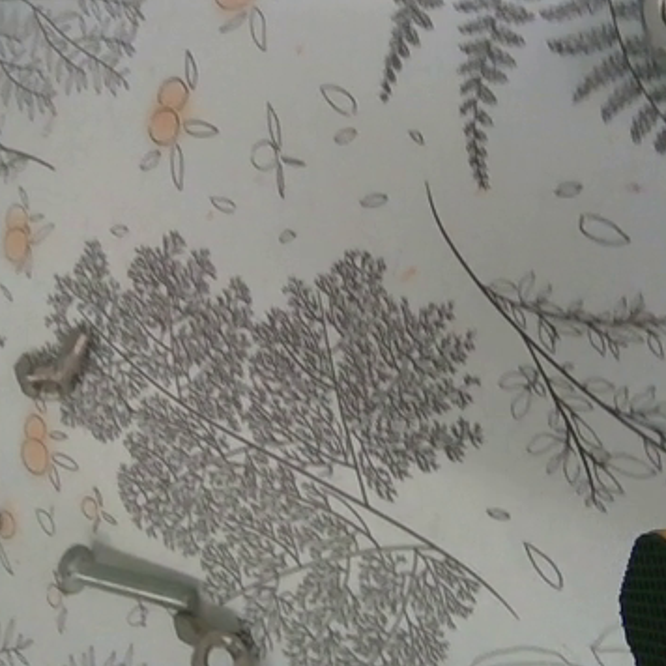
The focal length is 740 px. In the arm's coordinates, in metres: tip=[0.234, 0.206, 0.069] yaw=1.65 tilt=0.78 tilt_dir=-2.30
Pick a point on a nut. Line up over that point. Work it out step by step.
Nut: pixel (217, 663)
Going straight down, the gripper lands at: (444, 498)
Offset right in the picture: about -0.056 m
Offset up in the picture: about -0.043 m
Picture right, in the arm's axes = (cos(yaw), sin(yaw)) = (cos(1.65), sin(1.65)) = (-0.079, 0.997)
Picture up, in the arm's axes = (-sin(yaw), cos(yaw)) = (-0.997, -0.079)
Move = offset right * picture right + offset up * picture up = -0.056 * (-0.079, 0.997) + (-0.043) * (-0.997, -0.079) = (0.047, -0.052) m
Target = tip + move = (0.234, 0.206) + (0.047, -0.052) = (0.281, 0.154) m
Distance to move = sqrt(0.047^2 + (-0.052)^2) = 0.070 m
Lined up before the move (within 0.02 m)? 0.070 >= 0.02, so no
